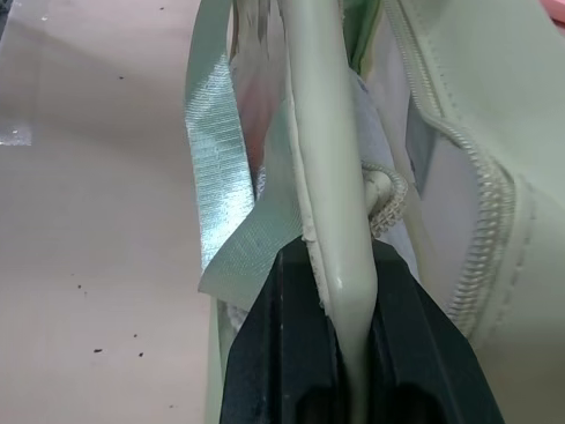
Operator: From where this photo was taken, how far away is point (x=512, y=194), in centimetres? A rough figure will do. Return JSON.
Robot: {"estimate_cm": 8}
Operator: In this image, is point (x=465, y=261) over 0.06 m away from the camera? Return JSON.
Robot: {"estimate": true}
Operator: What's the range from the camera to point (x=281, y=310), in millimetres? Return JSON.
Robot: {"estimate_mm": 67}
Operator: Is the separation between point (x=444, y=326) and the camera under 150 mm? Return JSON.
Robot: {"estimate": true}
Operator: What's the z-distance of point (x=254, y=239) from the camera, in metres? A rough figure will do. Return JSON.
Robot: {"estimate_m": 0.11}
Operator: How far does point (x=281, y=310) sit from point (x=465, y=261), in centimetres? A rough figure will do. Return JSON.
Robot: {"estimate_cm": 3}
